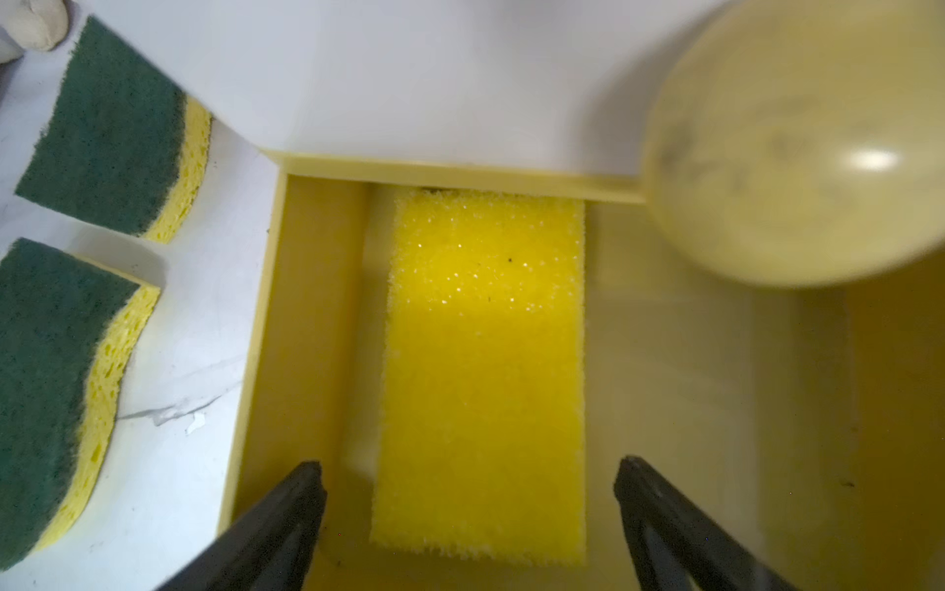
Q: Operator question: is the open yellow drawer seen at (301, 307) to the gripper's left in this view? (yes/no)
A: yes
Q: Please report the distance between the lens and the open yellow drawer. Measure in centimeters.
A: 10.4 cm
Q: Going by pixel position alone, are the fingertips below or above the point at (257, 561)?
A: above
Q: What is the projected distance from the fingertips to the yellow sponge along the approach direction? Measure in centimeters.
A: 2.7 cm
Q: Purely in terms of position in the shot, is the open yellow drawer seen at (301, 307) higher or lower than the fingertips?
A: higher
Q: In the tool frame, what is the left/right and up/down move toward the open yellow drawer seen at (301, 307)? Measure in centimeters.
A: left 5.2 cm; up 3.7 cm
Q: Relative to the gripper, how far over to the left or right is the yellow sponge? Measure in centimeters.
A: right 0.6 cm
